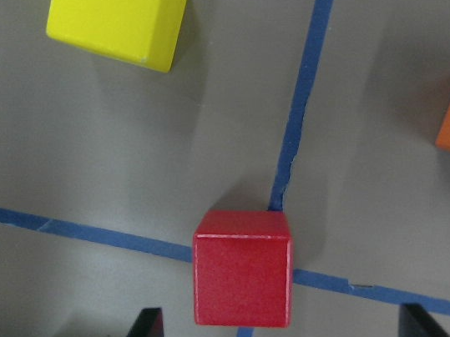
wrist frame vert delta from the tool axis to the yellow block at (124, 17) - 12.6 cm up
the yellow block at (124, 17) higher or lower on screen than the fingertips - higher
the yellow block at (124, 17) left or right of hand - left
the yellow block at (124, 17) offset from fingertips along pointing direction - 2.9 cm
